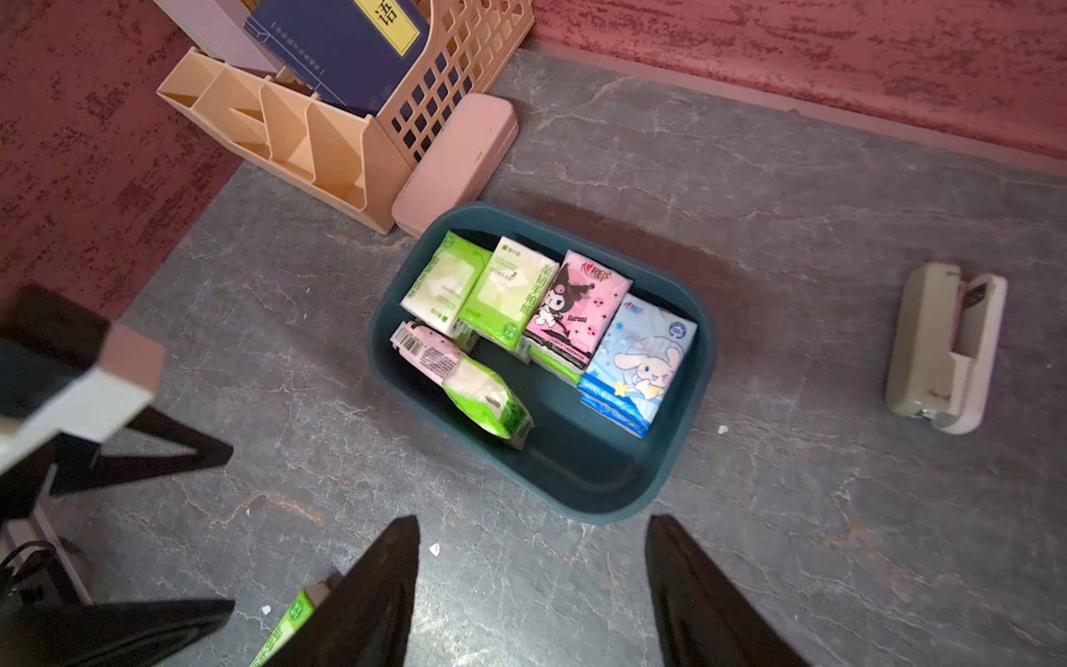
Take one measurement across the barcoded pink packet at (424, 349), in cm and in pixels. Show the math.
Real size ≈ 3.1 cm
Edge pixels: (413, 365), (438, 333)
Apparent size = √((438 - 413)² + (365 - 333)²) = 41 px
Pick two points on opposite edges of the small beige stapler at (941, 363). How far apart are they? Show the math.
Real size ≈ 10.0 cm
Edge pixels: (931, 420), (959, 268)
Apparent size = √((959 - 931)² + (420 - 268)²) = 155 px
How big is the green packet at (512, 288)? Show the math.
Real size ≈ 7.3 cm
Edge pixels: (486, 337), (533, 250)
Apparent size = √((533 - 486)² + (337 - 250)²) = 99 px
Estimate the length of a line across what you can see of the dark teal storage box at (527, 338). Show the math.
Real size ≈ 24.5 cm
Edge pixels: (405, 261), (685, 438)
Apparent size = √((685 - 405)² + (438 - 261)²) = 331 px
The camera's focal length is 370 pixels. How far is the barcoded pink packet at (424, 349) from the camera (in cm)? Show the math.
Distance = focal length · real size / apparent size = 370 · 3.1 / 41 = 28.0 cm
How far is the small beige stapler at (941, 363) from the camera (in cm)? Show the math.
Distance = focal length · real size / apparent size = 370 · 10.0 / 155 = 23.9 cm
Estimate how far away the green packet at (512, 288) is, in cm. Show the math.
Distance = focal length · real size / apparent size = 370 · 7.3 / 99 = 27.3 cm
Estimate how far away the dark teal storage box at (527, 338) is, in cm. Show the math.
Distance = focal length · real size / apparent size = 370 · 24.5 / 331 = 27.4 cm
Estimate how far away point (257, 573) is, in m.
0.329
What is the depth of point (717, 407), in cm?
28.6
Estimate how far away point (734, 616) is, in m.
0.065
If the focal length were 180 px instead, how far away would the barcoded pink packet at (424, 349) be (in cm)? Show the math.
Distance = focal length · real size / apparent size = 180 · 3.1 / 41 = 13.6 cm
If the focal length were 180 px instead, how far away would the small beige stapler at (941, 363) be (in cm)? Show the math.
Distance = focal length · real size / apparent size = 180 · 10.0 / 155 = 11.6 cm
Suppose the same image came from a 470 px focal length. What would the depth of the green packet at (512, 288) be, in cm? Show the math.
Distance = focal length · real size / apparent size = 470 · 7.3 / 99 = 34.7 cm
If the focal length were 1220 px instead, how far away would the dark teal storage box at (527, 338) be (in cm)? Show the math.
Distance = focal length · real size / apparent size = 1220 · 24.5 / 331 = 90.3 cm
